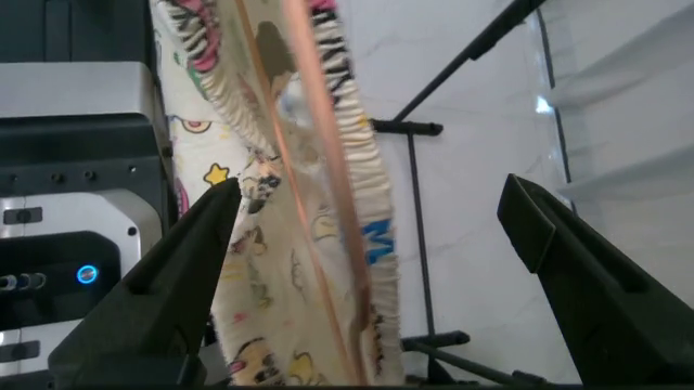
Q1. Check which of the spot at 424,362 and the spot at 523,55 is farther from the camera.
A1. the spot at 523,55

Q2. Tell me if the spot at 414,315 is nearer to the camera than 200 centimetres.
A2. yes

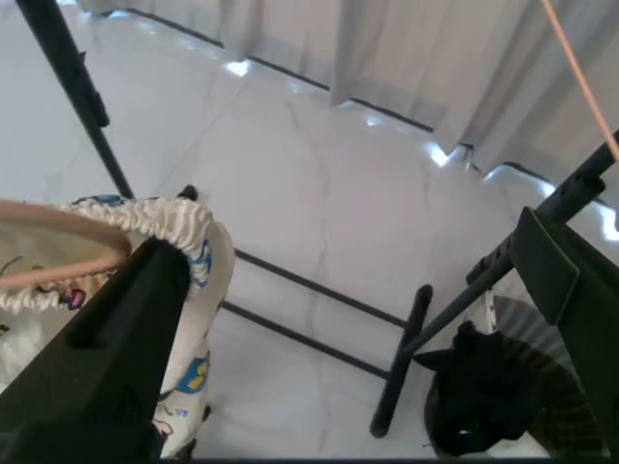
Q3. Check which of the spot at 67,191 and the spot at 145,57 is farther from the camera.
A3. the spot at 145,57

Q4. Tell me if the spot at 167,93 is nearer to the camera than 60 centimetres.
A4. no

